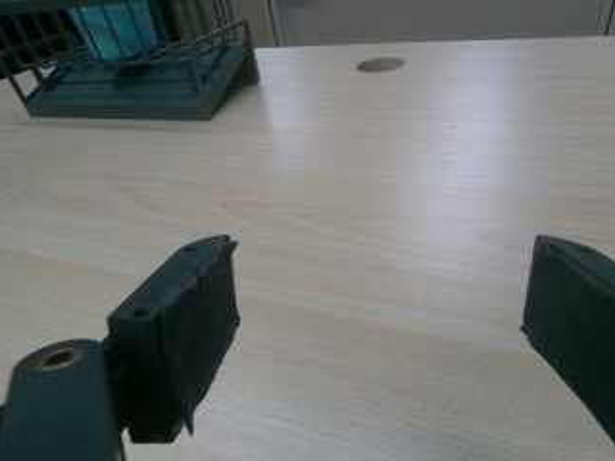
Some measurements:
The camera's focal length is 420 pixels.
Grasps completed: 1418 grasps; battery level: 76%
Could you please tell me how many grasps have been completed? 1418 grasps
Which one's nearer, pixel (316, 66) or pixel (350, 108)? pixel (350, 108)
From the camera's point of view, is pixel (481, 68) or pixel (473, 171) farther away? pixel (481, 68)
camera to the grommet near (379, 64) longer than camera to pixel (565, 400)? Answer yes or no. Yes
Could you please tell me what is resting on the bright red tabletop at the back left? The tabletop is actually pale wood-grain, and a dark wire rack with something teal in it is at the back left.
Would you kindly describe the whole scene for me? The view looks across a pale wood-grain tabletop that is mostly empty. A dark wire rack holding something teal sits at the far left, and there is a round spot near the back edge. Dark gripper fingers show at the lower left and on the right.
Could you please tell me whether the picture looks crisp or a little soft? A little soft and grainy.
